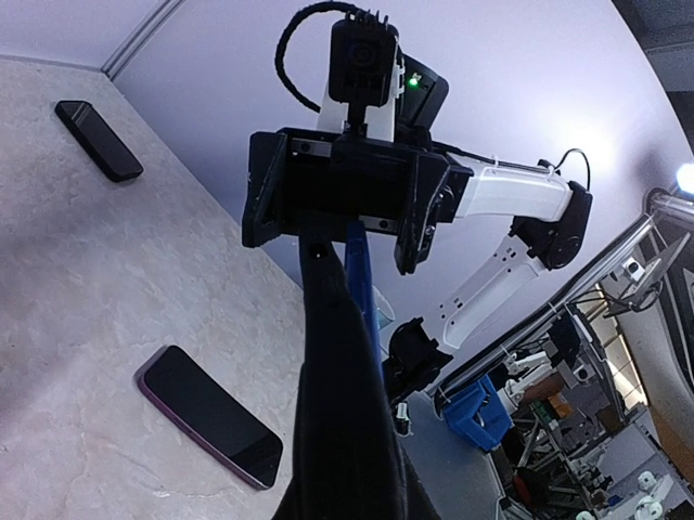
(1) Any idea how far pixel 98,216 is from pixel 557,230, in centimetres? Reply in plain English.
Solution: The 3D distance between pixel 98,216 and pixel 557,230 comes to 55.9 centimetres.
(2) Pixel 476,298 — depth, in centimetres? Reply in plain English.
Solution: Pixel 476,298 is at a depth of 53.3 centimetres.
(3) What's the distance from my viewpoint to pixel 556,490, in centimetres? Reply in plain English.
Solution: In camera coordinates, pixel 556,490 has a depth of 274.7 centimetres.
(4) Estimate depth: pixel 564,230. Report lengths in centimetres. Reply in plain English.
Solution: The range from the camera to pixel 564,230 is 45.6 centimetres.
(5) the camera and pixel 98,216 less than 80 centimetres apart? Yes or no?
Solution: yes
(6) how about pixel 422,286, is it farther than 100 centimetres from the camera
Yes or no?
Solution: no
